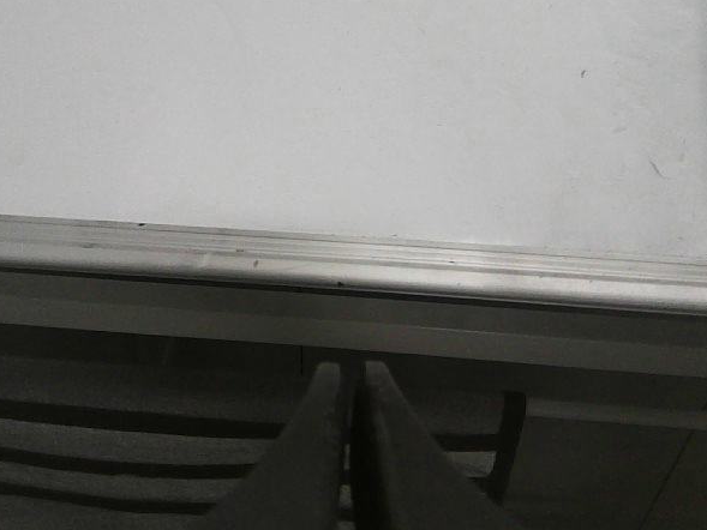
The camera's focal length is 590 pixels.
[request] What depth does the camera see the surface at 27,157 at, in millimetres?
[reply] roughly 241 millimetres
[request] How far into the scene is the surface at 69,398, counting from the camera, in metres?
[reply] roughly 0.347 metres
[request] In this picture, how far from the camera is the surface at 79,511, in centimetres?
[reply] roughly 41.8 centimetres
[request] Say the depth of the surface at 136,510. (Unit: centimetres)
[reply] roughly 41.1 centimetres
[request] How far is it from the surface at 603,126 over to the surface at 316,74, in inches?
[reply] roughly 4.4 inches
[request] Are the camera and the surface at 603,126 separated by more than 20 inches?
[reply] no
